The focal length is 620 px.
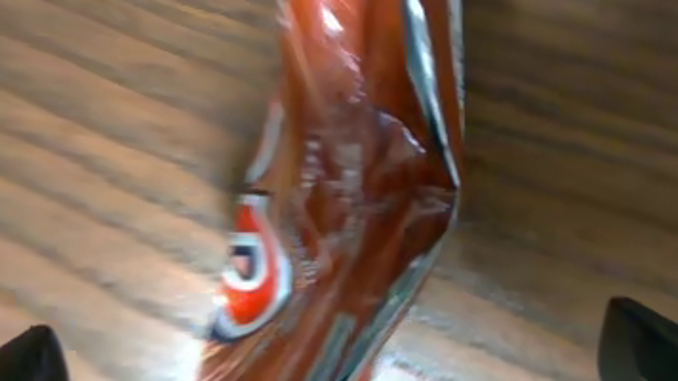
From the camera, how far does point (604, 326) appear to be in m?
0.098

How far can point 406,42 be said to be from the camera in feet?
0.302

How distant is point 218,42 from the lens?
0.137m

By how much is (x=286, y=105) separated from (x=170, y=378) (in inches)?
2.89

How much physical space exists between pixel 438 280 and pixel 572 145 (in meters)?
0.039

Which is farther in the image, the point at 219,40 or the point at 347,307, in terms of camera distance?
the point at 219,40

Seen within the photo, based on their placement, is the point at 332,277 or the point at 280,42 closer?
the point at 332,277

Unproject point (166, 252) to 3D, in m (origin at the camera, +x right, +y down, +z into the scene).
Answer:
(-0.040, 0.014, 0.142)

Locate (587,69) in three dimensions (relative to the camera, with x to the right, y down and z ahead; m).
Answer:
(0.050, -0.024, 0.125)

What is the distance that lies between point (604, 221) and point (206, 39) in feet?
0.305

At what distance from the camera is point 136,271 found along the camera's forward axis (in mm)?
144

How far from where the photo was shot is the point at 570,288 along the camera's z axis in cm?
12.8

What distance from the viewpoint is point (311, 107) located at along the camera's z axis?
10.4 centimetres

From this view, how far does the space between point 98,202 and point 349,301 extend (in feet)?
0.236

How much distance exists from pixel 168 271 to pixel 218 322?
17mm

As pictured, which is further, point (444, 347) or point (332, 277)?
point (444, 347)

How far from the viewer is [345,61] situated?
96 millimetres

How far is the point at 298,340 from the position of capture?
11.2cm

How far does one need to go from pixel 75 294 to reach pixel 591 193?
0.118 metres

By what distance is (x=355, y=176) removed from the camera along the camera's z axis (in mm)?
103

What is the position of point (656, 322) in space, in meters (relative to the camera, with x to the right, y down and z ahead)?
(0.043, 0.018, 0.087)
